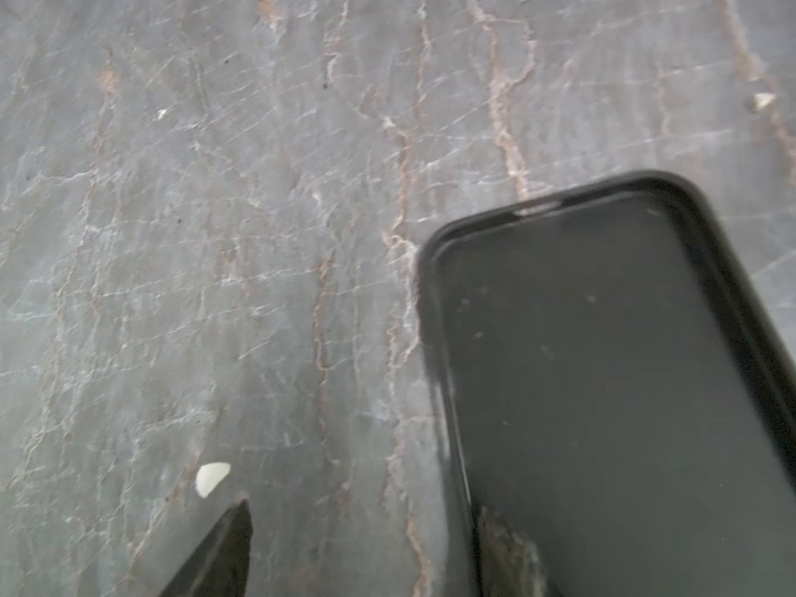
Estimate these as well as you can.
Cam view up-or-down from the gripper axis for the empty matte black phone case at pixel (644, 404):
up
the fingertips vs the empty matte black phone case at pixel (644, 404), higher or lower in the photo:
lower
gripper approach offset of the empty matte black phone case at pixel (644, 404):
0.6 inches
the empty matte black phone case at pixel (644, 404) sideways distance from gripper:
right: 2.8 inches
